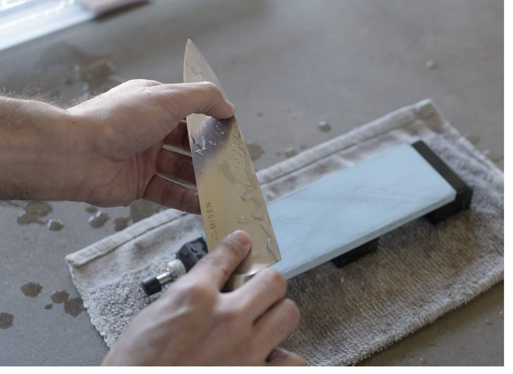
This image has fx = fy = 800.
The breadth of the chef's knife is about 44 millimetres.
Width-wise, the white whetstone at pixel (x=355, y=207) comes in at 65 millimetres.
